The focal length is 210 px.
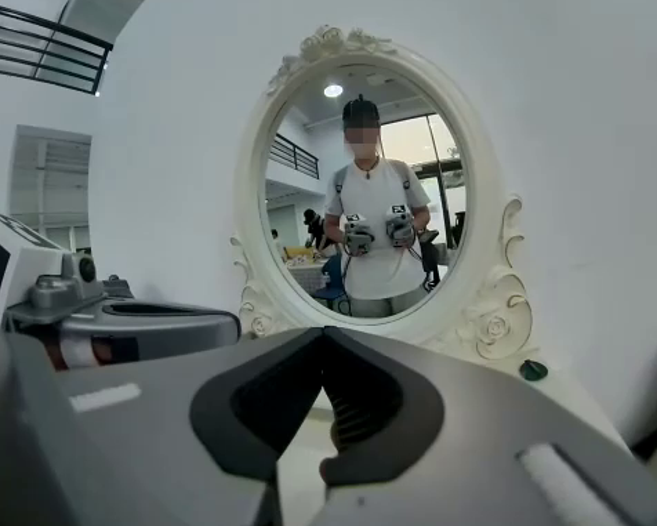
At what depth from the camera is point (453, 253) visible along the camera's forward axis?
0.37 m

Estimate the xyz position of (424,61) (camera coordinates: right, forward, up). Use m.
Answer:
(0.186, 0.263, 0.371)

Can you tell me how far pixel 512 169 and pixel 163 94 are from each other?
112.3 cm

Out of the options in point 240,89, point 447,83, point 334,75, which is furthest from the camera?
point 240,89

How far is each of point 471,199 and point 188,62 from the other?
97.5cm

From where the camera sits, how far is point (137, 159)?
0.65m

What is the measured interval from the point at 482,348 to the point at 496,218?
0.25 metres

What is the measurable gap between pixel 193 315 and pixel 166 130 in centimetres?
82.5

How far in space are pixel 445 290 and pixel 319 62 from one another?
0.54 metres

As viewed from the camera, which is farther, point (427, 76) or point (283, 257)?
point (283, 257)

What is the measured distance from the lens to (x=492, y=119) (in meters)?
0.26

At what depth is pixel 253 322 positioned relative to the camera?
1.700ft

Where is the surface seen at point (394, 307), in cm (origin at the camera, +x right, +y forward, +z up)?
(13.9, 43.9, -9.6)

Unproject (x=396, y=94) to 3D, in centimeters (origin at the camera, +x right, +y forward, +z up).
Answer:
(14.6, 33.8, 34.6)

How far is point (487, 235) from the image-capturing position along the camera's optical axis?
12.02 inches

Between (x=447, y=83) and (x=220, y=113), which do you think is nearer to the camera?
(x=447, y=83)

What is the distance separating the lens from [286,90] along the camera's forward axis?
1.230 feet

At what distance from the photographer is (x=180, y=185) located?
0.55 meters

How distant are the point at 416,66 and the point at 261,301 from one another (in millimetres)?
615

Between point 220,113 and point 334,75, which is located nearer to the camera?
point 334,75

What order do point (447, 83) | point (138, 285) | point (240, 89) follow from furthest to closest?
point (138, 285)
point (240, 89)
point (447, 83)

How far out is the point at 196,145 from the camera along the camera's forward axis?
1.630 feet

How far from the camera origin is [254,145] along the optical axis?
1.395 ft
